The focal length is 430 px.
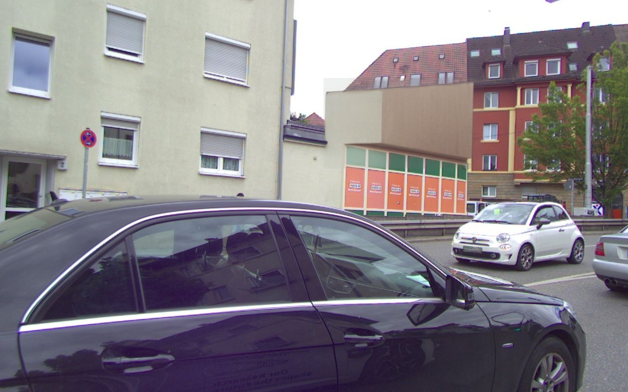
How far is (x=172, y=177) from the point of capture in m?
12.7

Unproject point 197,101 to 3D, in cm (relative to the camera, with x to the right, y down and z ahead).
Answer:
(-359, -280, 1312)

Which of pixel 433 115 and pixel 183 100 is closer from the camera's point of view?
pixel 183 100

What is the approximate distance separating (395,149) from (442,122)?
34.0 m

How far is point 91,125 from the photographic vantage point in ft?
36.8

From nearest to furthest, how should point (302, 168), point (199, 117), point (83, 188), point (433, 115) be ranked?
point (83, 188) < point (199, 117) < point (302, 168) < point (433, 115)

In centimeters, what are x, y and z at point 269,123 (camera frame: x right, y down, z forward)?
(-153, -241, 1480)

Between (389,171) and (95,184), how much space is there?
1159cm

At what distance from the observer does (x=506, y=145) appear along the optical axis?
159ft

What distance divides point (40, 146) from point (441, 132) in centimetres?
5130

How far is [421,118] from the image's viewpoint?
50.8m

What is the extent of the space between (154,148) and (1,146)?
3.79 m

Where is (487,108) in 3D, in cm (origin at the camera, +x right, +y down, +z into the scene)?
(1869, -911, 4909)

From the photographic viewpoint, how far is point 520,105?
4743 centimetres

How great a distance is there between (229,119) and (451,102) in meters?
41.1

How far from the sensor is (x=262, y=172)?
14.6 metres

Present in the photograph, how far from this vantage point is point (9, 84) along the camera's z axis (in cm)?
1017

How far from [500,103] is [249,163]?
137 ft

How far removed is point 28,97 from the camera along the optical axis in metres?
10.3

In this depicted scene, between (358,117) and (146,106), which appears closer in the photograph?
(146,106)

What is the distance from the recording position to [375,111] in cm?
5220

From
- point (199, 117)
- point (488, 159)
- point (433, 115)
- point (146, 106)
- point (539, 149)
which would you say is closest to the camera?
point (146, 106)

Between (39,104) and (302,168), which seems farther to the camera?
(302,168)
